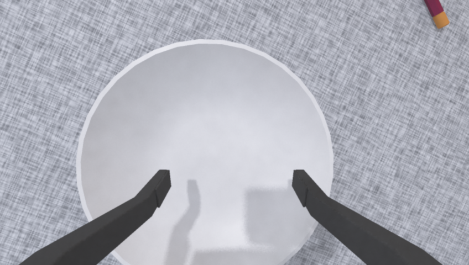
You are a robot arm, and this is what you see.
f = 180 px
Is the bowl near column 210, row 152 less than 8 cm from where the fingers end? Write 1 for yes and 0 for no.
1
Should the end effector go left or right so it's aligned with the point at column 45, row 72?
left
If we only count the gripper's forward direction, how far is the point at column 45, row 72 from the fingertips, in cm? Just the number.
5.6
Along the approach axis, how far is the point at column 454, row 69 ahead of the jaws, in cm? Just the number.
8.8
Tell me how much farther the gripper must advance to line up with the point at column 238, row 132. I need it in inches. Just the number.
2.0
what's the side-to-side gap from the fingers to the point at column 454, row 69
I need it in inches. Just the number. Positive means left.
-8.9
